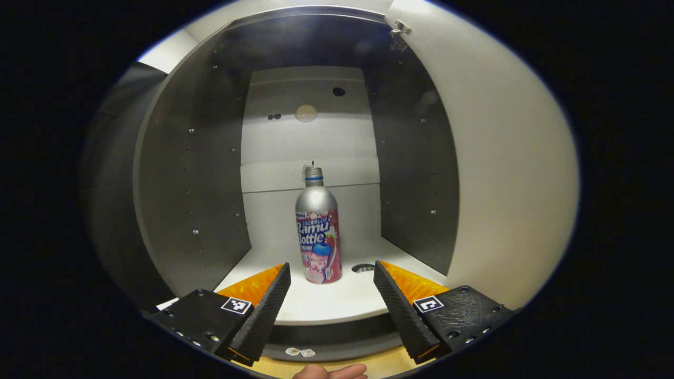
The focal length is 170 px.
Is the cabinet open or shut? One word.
Open
Taking the silver bottle near <317, 231> as the reference, how far behind it is the spot at <398, 199> in depth in millimetres? No need to be exact. Leave out the unit.
117
How far into the scene is the point near <308, 137>, counting from the camera in millimetres? No need to be exact. Leave out the unit.
396
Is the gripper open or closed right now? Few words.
Open, jaws apart
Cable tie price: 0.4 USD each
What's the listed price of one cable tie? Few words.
0.4 USD
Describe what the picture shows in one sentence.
A wrist-camera view of a gripper facing a cabinet with dark side walls, where a silver and pink Ramu Bottle container stands on a white surface.
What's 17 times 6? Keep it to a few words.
102
Which is the more faraway one, the spot at <430, 191> or the white cabinet floor near <327, 302>?
spot at <430, 191>
